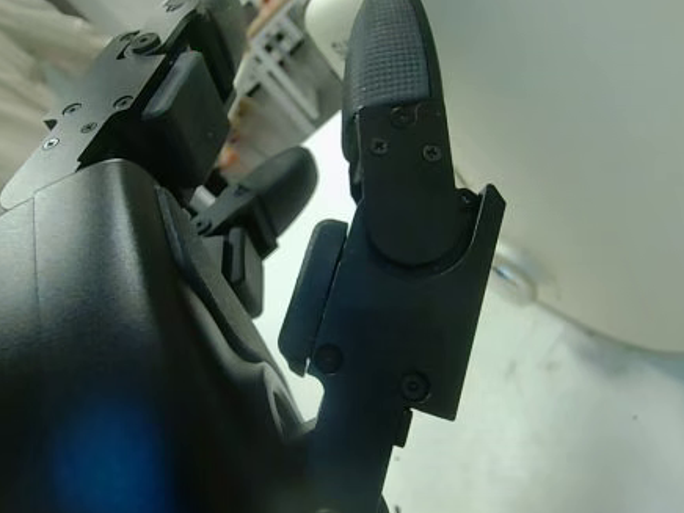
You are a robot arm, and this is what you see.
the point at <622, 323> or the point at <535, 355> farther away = The point at <535, 355>
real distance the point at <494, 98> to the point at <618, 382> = 7.8 cm
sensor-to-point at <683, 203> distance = 8.4 cm
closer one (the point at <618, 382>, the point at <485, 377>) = The point at <618, 382>
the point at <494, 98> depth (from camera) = 7.9 cm
